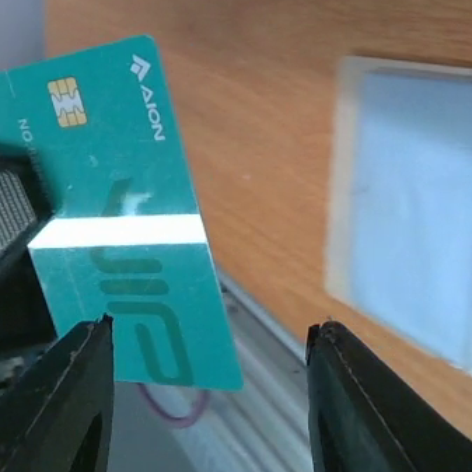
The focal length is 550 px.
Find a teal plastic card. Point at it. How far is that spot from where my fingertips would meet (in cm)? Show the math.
Where the fingertips would meet: at (209, 349), depth: about 9.5 cm
Teal plastic card: at (123, 252), depth: about 13.2 cm
Forward = object depth - fingertip depth = 13.2 - 9.5 = 3.7 cm
Right of the fingertips: about -2.0 cm
Down from the fingertips: about -1.0 cm
Distance = sqrt(forward^2 + right^2 + down^2) = sqrt(3.7^2 + (-2.0)^2 + (-1.0)^2) = 4.3 cm
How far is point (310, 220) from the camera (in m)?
0.255
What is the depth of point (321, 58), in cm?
23.4
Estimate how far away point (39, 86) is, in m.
0.128
